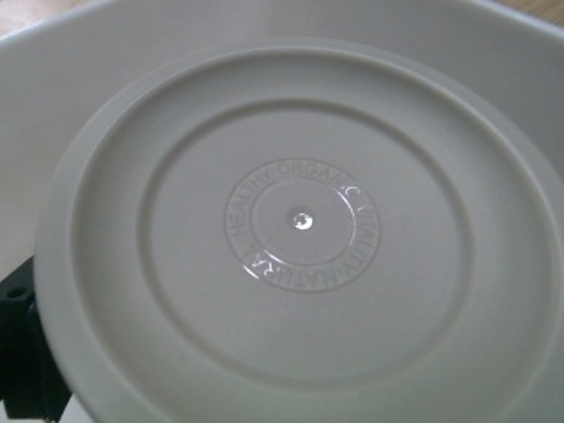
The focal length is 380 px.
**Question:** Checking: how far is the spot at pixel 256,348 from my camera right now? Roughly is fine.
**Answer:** 6 cm

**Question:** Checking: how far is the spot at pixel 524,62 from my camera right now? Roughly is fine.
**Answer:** 10 cm

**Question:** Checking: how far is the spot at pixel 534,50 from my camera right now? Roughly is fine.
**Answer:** 10 cm

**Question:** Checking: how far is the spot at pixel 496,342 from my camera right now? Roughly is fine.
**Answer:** 6 cm

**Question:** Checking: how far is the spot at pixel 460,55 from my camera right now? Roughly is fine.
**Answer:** 11 cm

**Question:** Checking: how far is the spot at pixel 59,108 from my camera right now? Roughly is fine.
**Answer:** 11 cm

